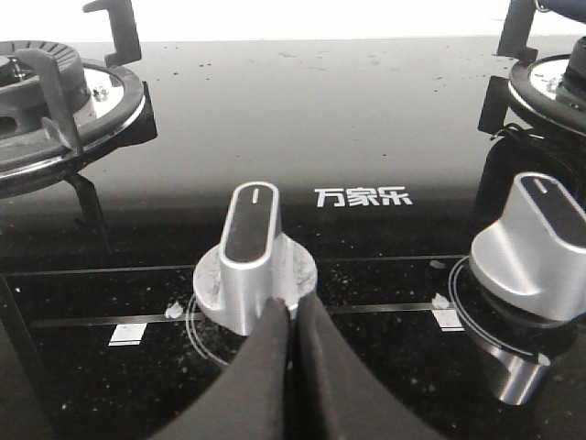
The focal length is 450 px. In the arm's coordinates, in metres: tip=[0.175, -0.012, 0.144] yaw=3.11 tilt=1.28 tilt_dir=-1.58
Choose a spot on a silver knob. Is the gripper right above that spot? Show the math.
Silver knob: pixel (252, 252)
Where the gripper would land: (294, 408)
Offset right in the picture ≈ -0.012 m
Offset up in the picture ≈ 0.023 m
Picture right, in the arm's axes = (cos(yaw), sin(yaw)) = (cos(3.11), sin(3.11)) = (-1.000, 0.032)
Picture up, in the arm's axes = (-sin(yaw), cos(yaw)) = (-0.032, -1.000)
Move = offset right × picture right + offset up × picture up = -0.012 × (-1.000, 0.032) + 0.023 × (-0.032, -1.000) = (0.011, -0.023) m
New position = tip + move = (0.175, -0.012) + (0.011, -0.023) = (0.186, -0.035) m
Distance to move = √(0.011² + (-0.023)²) = 0.025 m
Lined up (within 0.02 m)? 0.025 ≥ 0.02, so no
